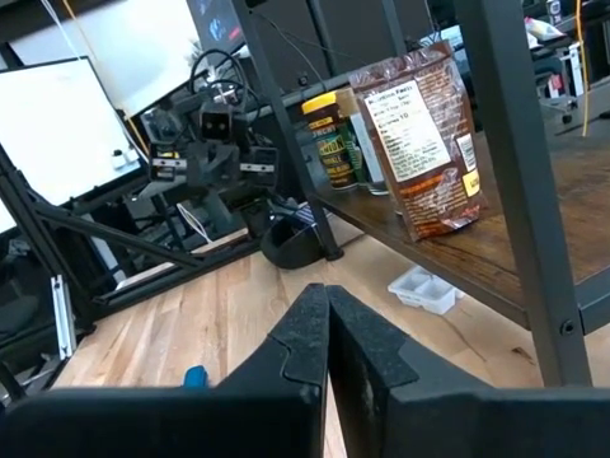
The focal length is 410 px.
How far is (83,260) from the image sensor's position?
768 mm

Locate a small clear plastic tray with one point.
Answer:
(426, 293)

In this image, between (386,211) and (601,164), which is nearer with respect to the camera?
(601,164)

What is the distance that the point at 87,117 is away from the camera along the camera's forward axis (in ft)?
10.112

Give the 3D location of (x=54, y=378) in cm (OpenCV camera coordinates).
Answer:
(-37.3, 22.2, 59.1)

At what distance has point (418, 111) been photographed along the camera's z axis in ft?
0.930

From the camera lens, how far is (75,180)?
9.627ft

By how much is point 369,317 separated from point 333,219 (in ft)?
1.913

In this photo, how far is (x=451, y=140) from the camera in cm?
28.8

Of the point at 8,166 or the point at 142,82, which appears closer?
the point at 8,166

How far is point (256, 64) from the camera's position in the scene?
52.2 centimetres

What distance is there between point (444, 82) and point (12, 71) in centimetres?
333.7

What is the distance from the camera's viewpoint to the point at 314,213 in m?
0.589

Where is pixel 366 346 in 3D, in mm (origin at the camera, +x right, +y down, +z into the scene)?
(10, 20, 71)

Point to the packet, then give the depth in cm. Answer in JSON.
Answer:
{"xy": [426, 141], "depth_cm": 28.4}

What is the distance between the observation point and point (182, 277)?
759 mm

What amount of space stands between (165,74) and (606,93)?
355.4 cm

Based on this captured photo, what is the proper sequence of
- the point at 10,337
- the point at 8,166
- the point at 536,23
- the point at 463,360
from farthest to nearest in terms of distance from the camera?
1. the point at 536,23
2. the point at 10,337
3. the point at 8,166
4. the point at 463,360

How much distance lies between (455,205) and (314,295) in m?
0.221
